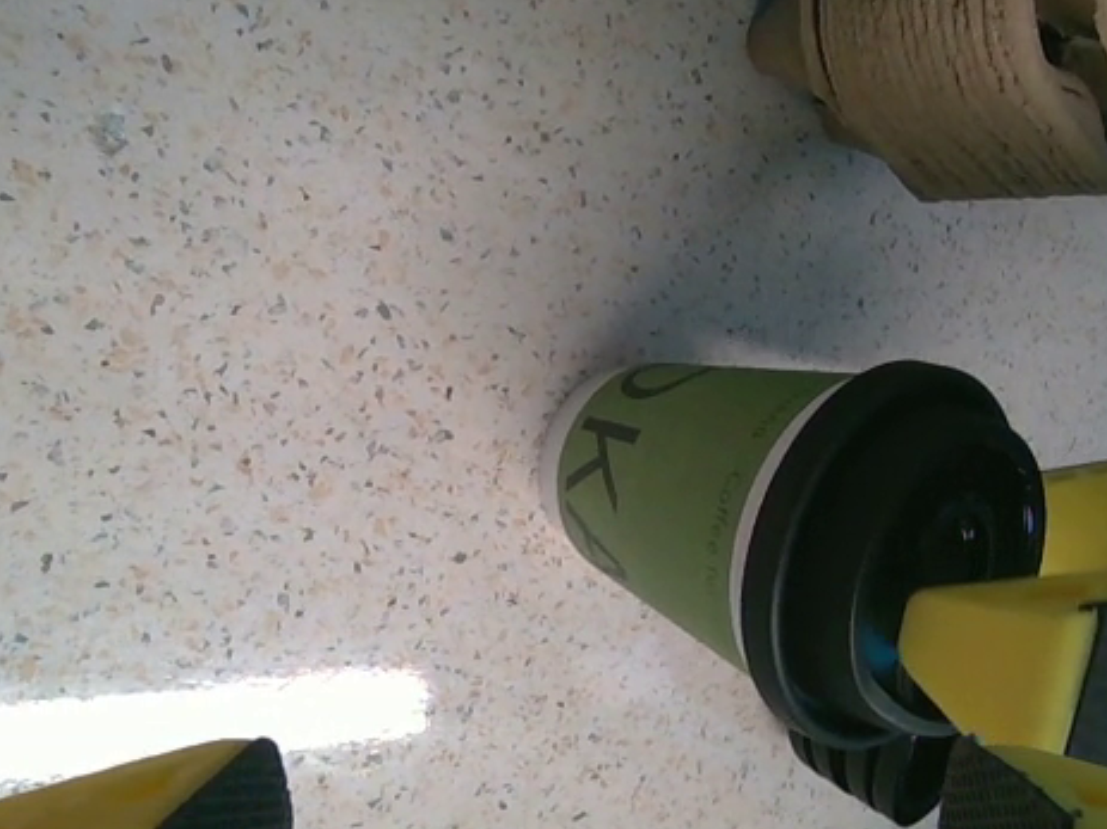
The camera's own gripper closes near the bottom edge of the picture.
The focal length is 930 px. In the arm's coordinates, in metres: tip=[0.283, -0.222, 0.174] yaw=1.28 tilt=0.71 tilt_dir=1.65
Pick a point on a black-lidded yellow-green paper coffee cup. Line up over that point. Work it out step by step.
Black-lidded yellow-green paper coffee cup: at (775, 507)
Where the gripper would land: (187, 468)
Gap right in the picture ≈ 0.085 m
Gap up in the picture ≈ 0.001 m
Picture right, in the arm's axes = (cos(yaw), sin(yaw)) = (cos(1.28), sin(1.28)) = (0.287, 0.958)
Picture up, in the arm's axes = (-sin(yaw), cos(yaw)) = (-0.958, 0.287)
Move = gap right × picture right + gap up × picture up = 0.085 × (0.287, 0.958) + 0.001 × (-0.958, 0.287) = (0.023, 0.082) m
New position = tip + move = (0.283, -0.222) + (0.023, 0.082) = (0.306, -0.140) m
Length of the move = √(0.023² + 0.082²) = 0.085 m
Lined up before moving (within 0.02 m)? 0.085 ≥ 0.02, so no
